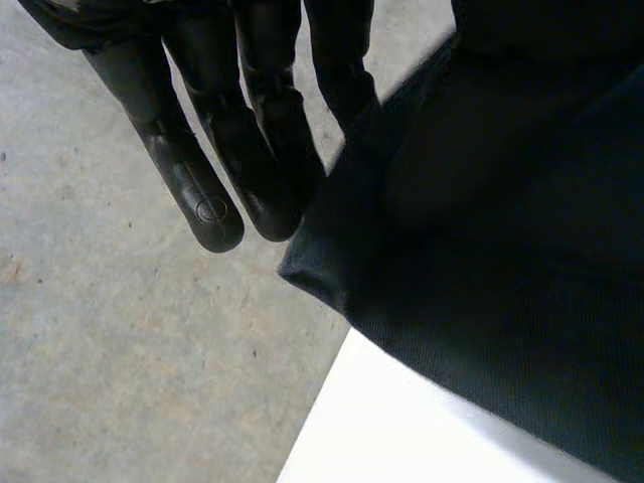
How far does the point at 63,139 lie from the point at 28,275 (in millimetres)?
175

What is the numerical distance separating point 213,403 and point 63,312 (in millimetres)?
215

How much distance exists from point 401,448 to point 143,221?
1.339 ft

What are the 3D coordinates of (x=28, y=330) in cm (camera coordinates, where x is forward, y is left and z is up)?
(47.0, 35.3, -10.3)

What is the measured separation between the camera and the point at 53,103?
49.9 centimetres

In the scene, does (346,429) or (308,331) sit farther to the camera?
(308,331)

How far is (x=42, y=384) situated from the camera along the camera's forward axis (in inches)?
18.40

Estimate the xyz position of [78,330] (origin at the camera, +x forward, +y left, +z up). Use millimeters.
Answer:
(480, 299, -105)

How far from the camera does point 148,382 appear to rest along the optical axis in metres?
0.488

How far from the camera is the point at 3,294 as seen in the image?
0.469 metres

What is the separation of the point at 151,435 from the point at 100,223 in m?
0.271

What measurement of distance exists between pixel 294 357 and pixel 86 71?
0.463 m

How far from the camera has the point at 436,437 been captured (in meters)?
0.231

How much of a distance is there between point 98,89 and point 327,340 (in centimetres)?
44.7

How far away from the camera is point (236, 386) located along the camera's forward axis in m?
0.506

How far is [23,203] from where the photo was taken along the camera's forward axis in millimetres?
482

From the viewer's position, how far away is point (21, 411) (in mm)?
461

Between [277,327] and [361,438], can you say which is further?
[277,327]

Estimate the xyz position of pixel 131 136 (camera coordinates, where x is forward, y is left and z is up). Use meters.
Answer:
(0.512, 0.250, 0.142)

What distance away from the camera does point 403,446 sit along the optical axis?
259 millimetres
